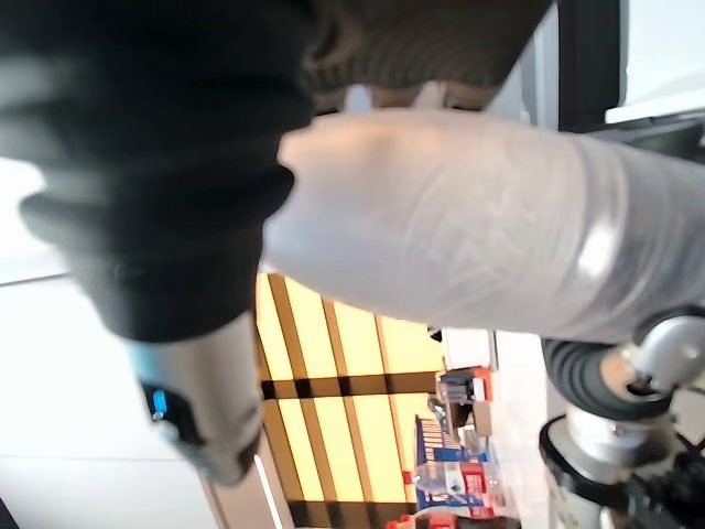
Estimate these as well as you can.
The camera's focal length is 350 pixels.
Prompt: Under 10in from the camera, point 463,397? True or false?
Response: false

Prompt: Let me check the distance from point 433,444 to point 494,507. I need it in inches.
Response: ~12.0in

Prompt: quick check: point 550,303 or point 441,421 closer to cam?
Response: point 550,303

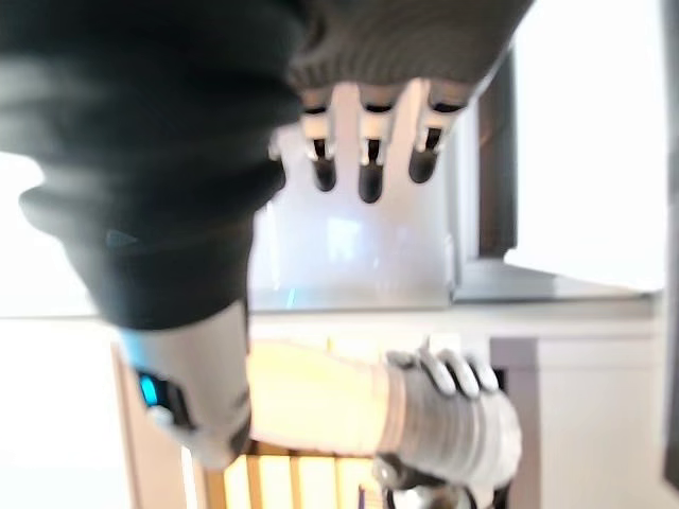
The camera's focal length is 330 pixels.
Prompt: Under 6in from the camera, point 73,270? True or false?
Response: true

Prompt: Let me check the distance from point 140,367 to point 73,270. I need it in inches.
Response: ~1.1in

Prompt: quick check: point 202,84 or point 435,75 closer to cam?
Response: point 202,84

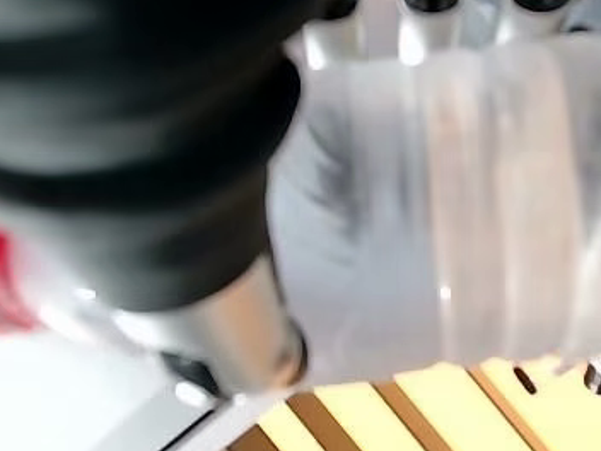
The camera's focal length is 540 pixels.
Prompt: Under 9.6in from the camera, point 352,374? True or false?
Response: true

Prompt: Let me check the distance from point 195,181 to point 318,99. I need it in inches.
Response: ~1.7in

Prompt: quick check: point 362,127 or point 12,275 closer to cam?
Response: point 362,127

